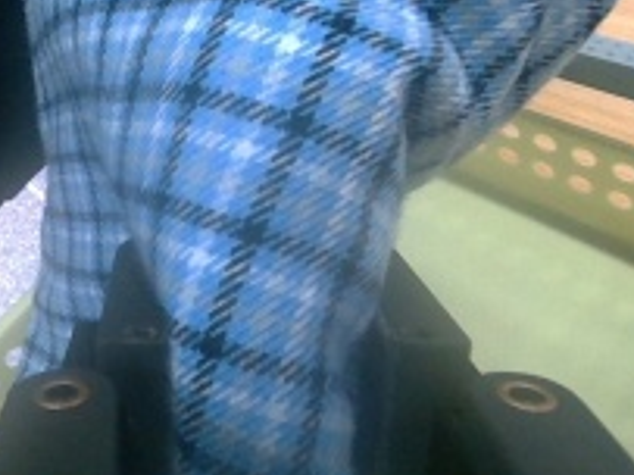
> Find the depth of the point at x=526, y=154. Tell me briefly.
28.7 centimeters from the camera.
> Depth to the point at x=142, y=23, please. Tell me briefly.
Close to 8.6 centimeters.
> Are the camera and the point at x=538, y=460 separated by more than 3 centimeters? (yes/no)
Yes
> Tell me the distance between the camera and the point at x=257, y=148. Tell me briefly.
Depth: 7.6 centimeters.
